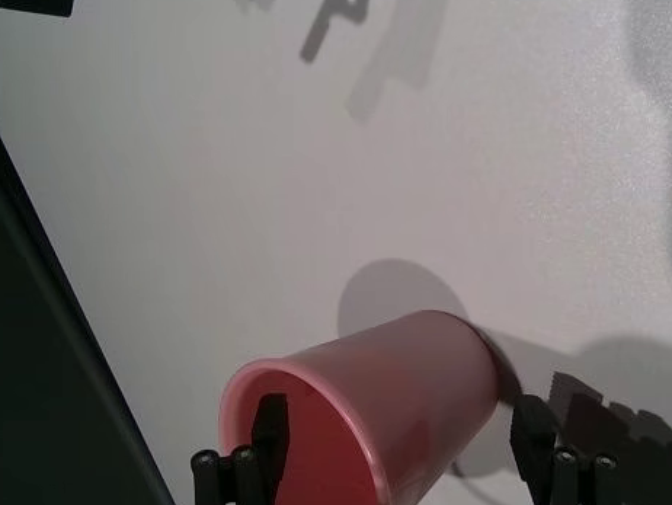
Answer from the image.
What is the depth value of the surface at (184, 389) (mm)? 365 mm.
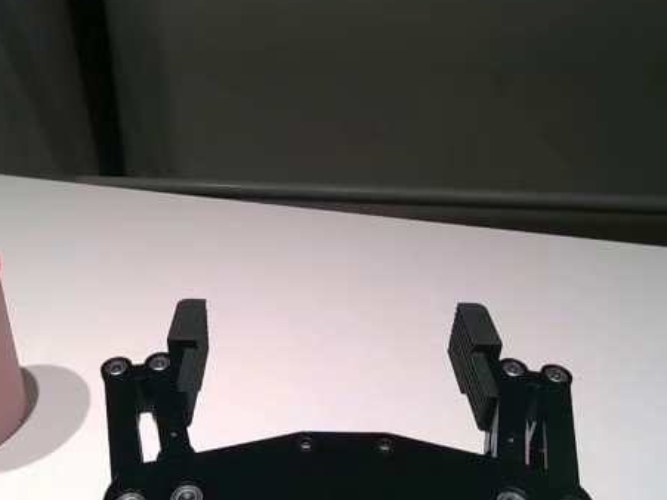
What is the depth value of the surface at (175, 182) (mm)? 786 mm.
